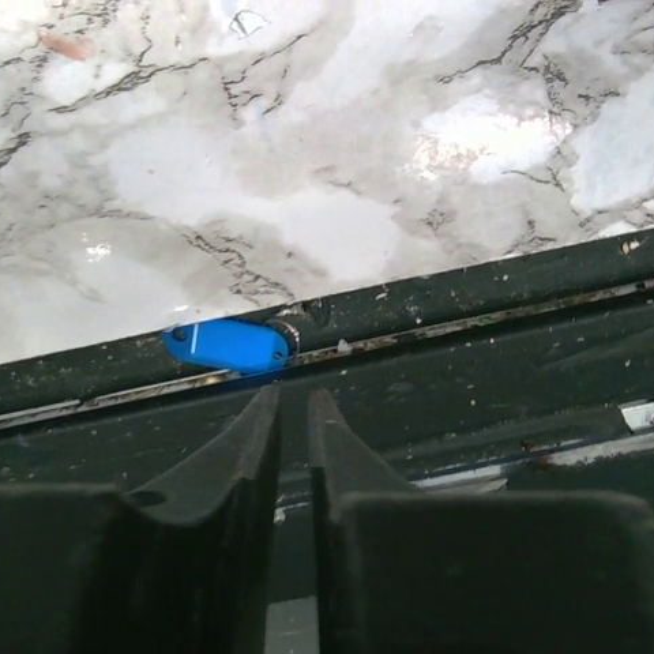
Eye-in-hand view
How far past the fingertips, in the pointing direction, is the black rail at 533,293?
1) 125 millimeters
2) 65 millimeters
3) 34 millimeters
2
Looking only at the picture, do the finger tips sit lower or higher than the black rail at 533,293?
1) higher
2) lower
2
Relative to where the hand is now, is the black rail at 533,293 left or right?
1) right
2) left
1
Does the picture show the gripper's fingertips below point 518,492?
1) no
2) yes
1
